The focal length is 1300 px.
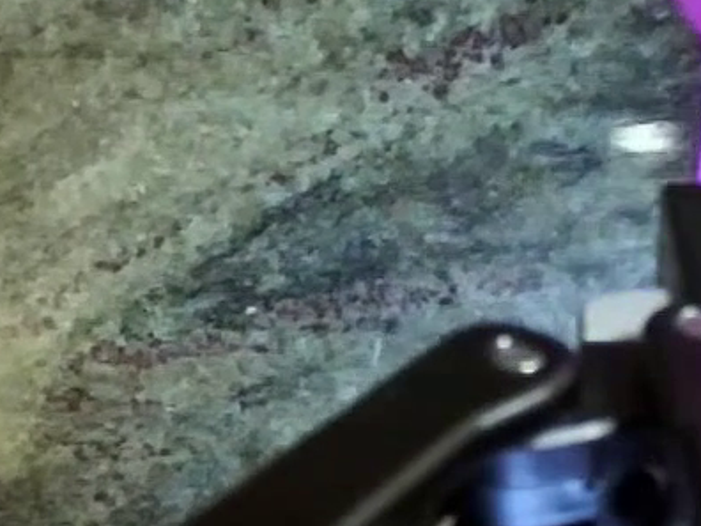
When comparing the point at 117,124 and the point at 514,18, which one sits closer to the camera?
the point at 514,18

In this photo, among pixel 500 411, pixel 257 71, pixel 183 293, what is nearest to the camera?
pixel 500 411

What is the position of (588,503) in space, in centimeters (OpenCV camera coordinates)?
(2.2, 2.3, 12.2)

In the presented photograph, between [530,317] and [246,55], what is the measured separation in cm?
10.6

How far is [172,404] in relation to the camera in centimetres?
40.1

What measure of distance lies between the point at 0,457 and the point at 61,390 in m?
0.033

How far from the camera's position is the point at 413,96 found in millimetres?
342

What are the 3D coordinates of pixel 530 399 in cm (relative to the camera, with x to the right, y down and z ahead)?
(1.6, 1.2, 11.6)

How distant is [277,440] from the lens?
39.9 cm

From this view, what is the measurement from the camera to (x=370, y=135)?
0.349 m

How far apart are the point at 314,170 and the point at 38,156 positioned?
77mm

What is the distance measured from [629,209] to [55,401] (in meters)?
0.182

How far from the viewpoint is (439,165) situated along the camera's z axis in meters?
0.349

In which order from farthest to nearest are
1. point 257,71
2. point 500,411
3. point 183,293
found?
point 183,293, point 257,71, point 500,411

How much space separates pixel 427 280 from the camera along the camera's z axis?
365 millimetres

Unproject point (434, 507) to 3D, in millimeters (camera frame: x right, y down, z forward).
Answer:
(7, 19, 106)

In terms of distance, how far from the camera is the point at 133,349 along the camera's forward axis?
39.5 cm

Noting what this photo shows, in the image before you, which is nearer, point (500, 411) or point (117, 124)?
point (500, 411)

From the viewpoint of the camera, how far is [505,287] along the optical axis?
1.184 feet

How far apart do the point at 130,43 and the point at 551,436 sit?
257 millimetres

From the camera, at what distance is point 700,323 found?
4.93 inches

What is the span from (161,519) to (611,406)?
31.6cm
